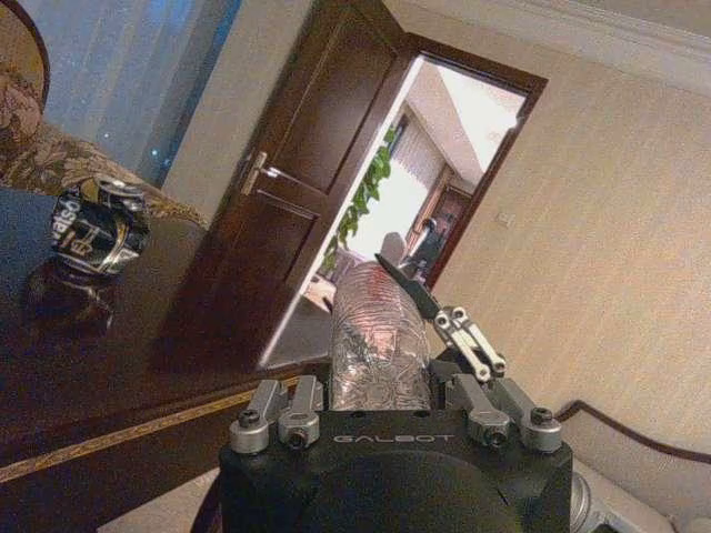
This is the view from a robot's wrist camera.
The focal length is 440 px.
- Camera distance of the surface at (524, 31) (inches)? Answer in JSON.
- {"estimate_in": 98.1}
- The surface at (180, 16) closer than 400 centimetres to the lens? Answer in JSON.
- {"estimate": true}
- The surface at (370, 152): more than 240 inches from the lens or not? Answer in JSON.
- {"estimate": false}
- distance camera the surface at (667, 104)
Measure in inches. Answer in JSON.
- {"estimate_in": 90.0}
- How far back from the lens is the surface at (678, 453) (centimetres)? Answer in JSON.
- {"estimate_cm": 224.0}
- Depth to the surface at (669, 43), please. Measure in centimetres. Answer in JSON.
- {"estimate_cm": 218.6}
